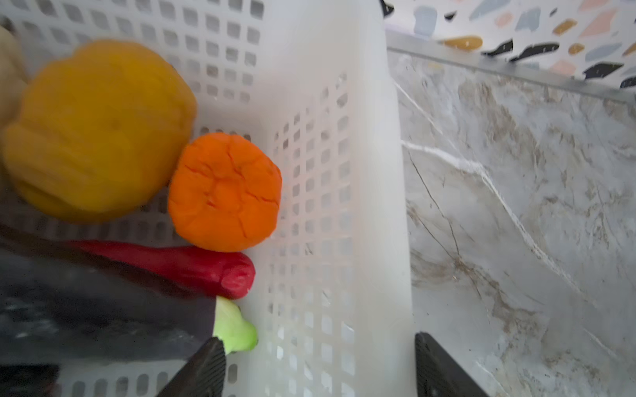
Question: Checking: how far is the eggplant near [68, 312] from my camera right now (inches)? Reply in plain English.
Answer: Somewhere near 3.8 in.

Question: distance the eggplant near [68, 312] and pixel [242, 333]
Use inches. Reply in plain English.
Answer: Roughly 3.0 in in a straight line.

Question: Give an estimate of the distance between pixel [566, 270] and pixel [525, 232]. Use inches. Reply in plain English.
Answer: 2.8 in

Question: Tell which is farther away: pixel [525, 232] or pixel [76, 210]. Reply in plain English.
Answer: Pixel [525, 232], it's more distant.

